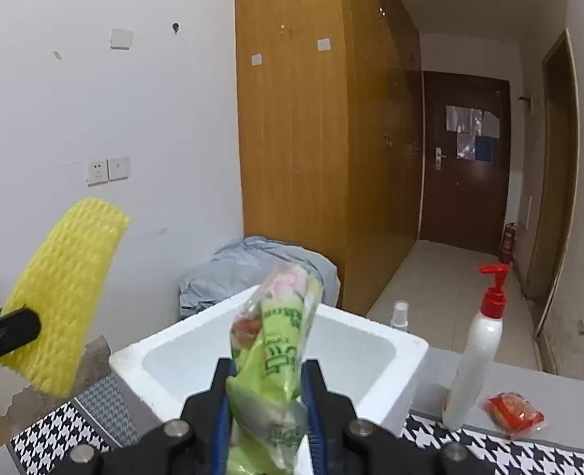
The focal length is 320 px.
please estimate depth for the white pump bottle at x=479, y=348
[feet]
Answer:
0.9
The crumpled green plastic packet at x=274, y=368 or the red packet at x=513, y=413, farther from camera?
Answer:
red packet
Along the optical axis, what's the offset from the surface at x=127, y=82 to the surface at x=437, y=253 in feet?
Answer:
7.3
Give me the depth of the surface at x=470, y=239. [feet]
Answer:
10.9
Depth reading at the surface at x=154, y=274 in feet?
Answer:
4.1
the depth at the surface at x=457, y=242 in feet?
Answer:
11.3
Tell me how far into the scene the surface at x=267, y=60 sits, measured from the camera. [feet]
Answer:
4.6
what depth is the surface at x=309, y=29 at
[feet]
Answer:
4.1
